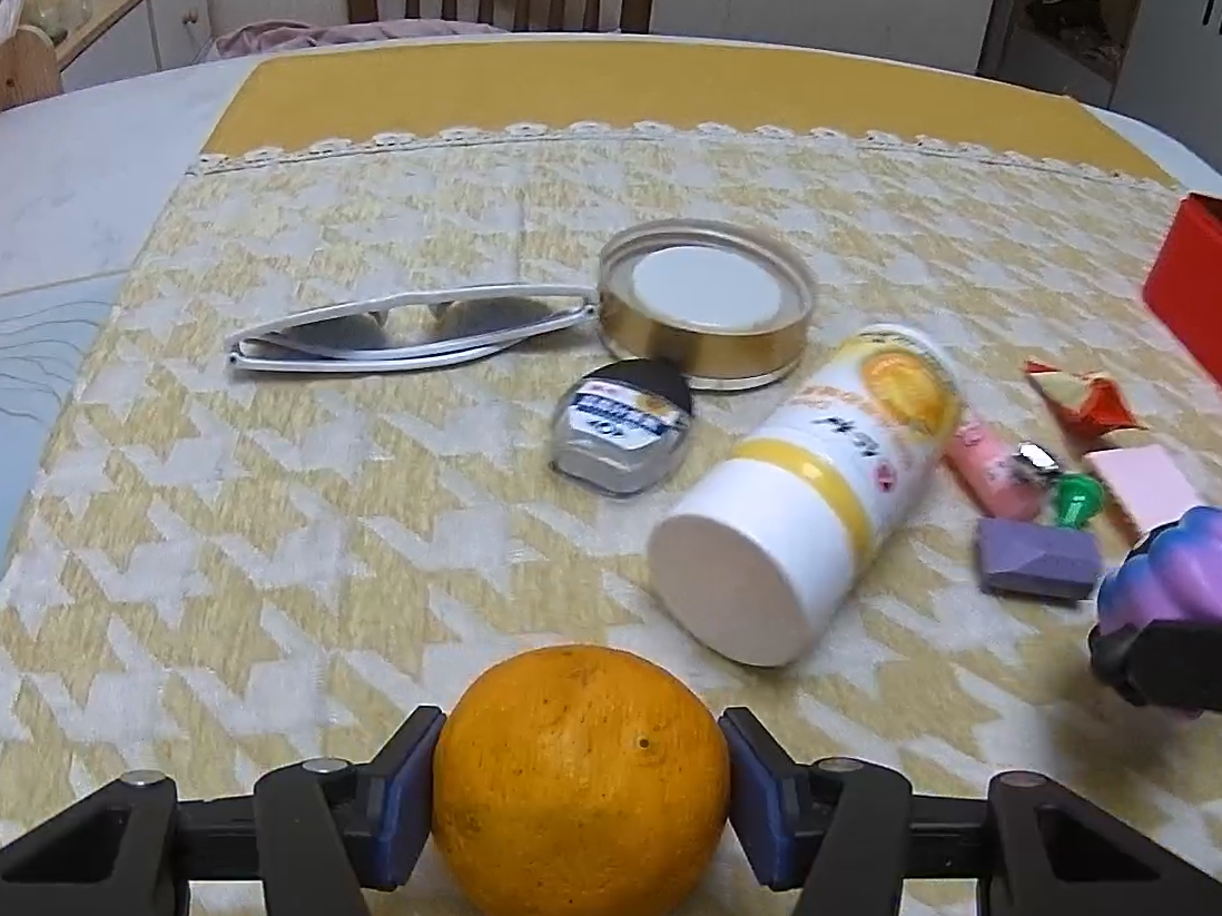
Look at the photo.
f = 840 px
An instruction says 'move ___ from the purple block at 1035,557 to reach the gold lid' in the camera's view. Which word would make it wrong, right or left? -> right
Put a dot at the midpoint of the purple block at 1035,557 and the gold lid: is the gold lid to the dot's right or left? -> left
